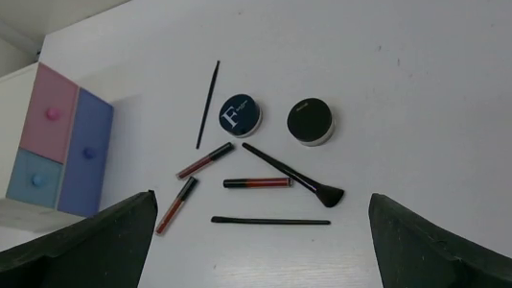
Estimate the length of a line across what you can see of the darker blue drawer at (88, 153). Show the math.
Real span ≈ 6.8 cm
Opposite edges: (69, 150), (106, 157)
Apparent span = √((106 - 69)² + (157 - 150)²) = 38 px
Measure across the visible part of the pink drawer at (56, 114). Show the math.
Real span ≈ 6.8 cm
Opposite edges: (29, 108), (72, 118)
Apparent span = √((72 - 29)² + (118 - 108)²) = 44 px
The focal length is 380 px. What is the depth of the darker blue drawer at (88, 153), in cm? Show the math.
Depth = focal length · real span / apparent span = 380 · 6.8 / 38 = 68.0 cm
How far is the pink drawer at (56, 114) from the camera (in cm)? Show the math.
Depth = focal length · real span / apparent span = 380 · 6.8 / 44 = 58.7 cm
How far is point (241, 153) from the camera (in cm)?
57.0
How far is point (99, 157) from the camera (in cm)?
67.5
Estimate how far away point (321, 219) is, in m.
0.483
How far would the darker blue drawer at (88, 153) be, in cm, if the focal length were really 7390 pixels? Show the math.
Depth = focal length · real span / apparent span = 7390 · 6.8 / 38 = 1322.4 cm
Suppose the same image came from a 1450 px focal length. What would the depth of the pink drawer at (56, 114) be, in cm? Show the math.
Depth = focal length · real span / apparent span = 1450 · 6.8 / 44 = 224.1 cm
